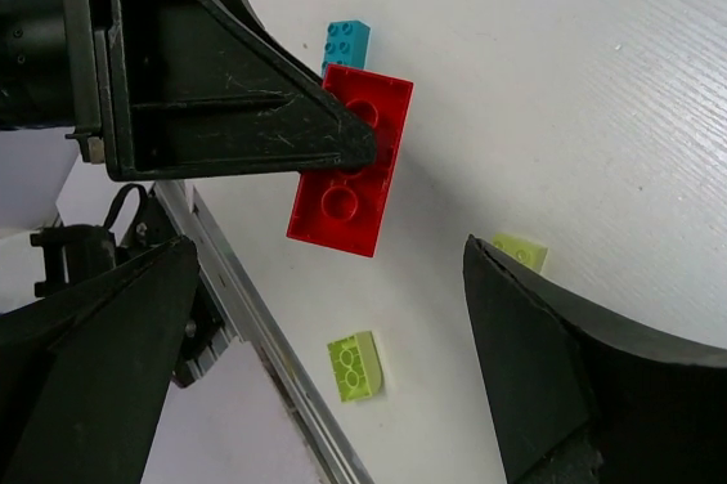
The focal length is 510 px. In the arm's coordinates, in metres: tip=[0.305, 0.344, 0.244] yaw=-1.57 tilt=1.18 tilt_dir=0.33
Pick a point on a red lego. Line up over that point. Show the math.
Red lego: at (339, 211)
Spot straight below the gripper: (555, 269)
Error right in the image ~ -0.016 m
Error up in the image ~ 0.015 m
Image right, in the arm's axes = (cos(yaw), sin(yaw)) = (cos(-1.57), sin(-1.57)) = (0.001, -1.000)
Image up, in the arm's axes = (-sin(yaw), cos(yaw)) = (1.000, 0.001)
Move = error right * image right + error up * image up = -0.016 * (0.001, -1.000) + 0.015 * (1.000, 0.001) = (0.015, 0.016) m
Target = tip + move = (0.305, 0.344) + (0.015, 0.016) = (0.320, 0.360) m
Length of the move = sqrt(0.015**2 + 0.016**2) = 0.022 m
Lined up already (within 0.02 m)? 0.022 >= 0.02, so no
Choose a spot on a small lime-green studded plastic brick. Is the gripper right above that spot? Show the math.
Small lime-green studded plastic brick: at (355, 362)
Spot straight below the gripper: (555, 269)
Error right in the image ~ -0.151 m
Error up in the image ~ -0.071 m
Image right, in the arm's axes = (cos(yaw), sin(yaw)) = (cos(-1.57), sin(-1.57)) = (0.001, -1.000)
Image up, in the arm's axes = (-sin(yaw), cos(yaw)) = (1.000, 0.001)
Move = error right * image right + error up * image up = -0.151 * (0.001, -1.000) + (-0.071) * (1.000, 0.001) = (-0.071, 0.151) m
Target = tip + move = (0.305, 0.344) + (-0.071, 0.151) = (0.234, 0.495) m
Length of the move = sqrt((-0.071)**2 + 0.151**2) = 0.167 m
Lined up (within 0.02 m)? 0.167 >= 0.02, so no
